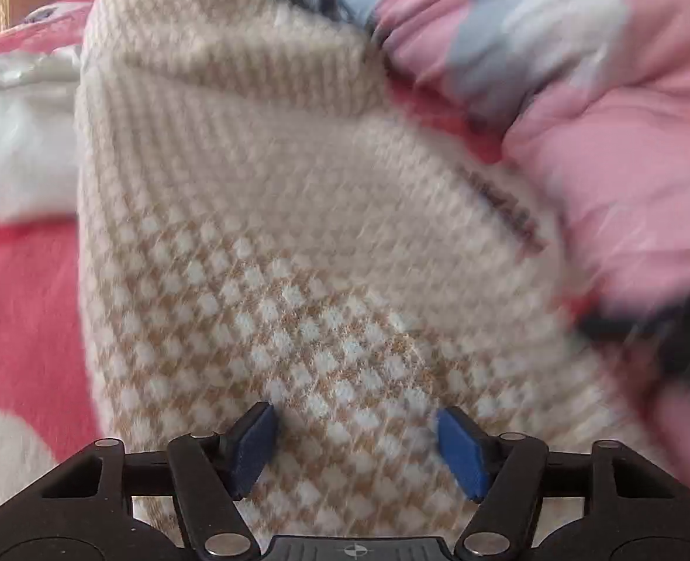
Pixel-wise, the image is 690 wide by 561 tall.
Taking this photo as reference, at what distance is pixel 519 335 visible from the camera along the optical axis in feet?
0.60

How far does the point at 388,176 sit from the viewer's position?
0.25 meters

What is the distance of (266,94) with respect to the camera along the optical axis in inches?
10.48

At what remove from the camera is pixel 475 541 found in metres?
0.06

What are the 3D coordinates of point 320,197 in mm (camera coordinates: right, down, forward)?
(-12, -41, 213)

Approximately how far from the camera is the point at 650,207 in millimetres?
224

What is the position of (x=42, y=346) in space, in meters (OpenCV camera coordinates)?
(-0.148, 0.029, 0.175)

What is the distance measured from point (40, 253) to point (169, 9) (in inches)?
8.14

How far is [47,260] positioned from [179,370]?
14.9cm

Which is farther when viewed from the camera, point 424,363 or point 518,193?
point 518,193

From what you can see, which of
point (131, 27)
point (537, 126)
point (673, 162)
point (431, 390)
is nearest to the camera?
point (431, 390)

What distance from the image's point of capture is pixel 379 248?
0.653 feet

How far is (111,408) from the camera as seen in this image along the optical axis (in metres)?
0.12

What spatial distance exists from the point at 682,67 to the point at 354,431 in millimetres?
353

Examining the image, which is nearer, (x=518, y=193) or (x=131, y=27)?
(x=131, y=27)

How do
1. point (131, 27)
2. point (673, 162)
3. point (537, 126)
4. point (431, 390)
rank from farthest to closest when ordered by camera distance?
point (537, 126) > point (131, 27) > point (673, 162) > point (431, 390)

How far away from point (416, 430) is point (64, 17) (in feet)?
2.87

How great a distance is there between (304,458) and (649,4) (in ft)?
1.21

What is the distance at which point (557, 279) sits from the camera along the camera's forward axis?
0.969 ft

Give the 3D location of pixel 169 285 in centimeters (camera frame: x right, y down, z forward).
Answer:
(-6.5, 0.1, 15.3)

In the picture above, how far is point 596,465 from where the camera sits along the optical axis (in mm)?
77

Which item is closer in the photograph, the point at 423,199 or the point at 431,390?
the point at 431,390

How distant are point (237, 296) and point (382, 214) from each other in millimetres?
93
